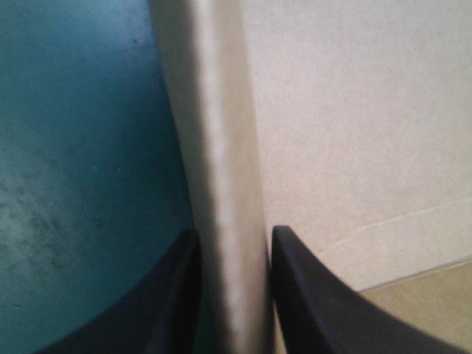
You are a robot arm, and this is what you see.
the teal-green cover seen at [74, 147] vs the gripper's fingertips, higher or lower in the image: higher
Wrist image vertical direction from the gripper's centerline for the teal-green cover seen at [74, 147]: up
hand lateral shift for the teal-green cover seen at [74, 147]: 2.8 inches left
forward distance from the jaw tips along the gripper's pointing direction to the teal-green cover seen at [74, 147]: 2.0 inches
